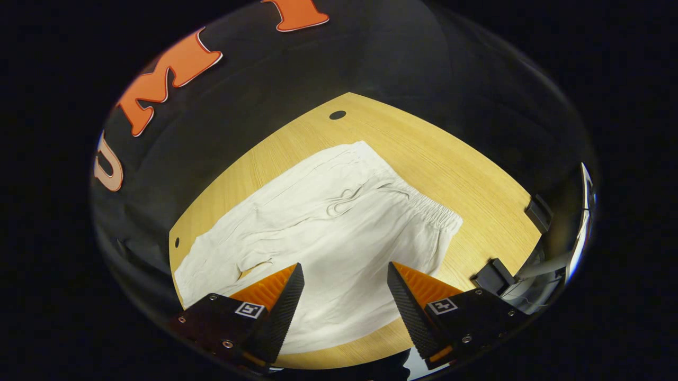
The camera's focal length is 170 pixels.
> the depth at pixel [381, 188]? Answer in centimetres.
28.8 cm
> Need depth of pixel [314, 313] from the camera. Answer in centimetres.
19.8 cm
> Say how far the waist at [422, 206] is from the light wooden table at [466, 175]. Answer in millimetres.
135 mm
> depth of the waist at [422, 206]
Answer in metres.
0.247 m
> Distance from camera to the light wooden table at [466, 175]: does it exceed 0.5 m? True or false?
false
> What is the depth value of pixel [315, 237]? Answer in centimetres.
27.1 cm
